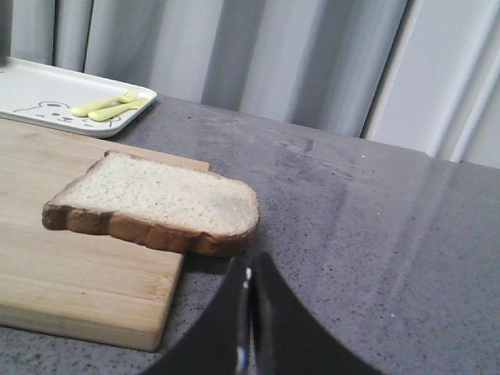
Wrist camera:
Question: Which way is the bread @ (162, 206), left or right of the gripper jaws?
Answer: left

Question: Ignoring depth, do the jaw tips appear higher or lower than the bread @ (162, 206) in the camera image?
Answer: lower

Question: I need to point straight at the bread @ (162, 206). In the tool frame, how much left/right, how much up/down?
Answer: left 6.5 centimeters, down 4.4 centimeters

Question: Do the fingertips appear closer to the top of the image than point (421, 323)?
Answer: yes

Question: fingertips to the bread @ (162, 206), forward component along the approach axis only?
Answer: 15.1 centimeters

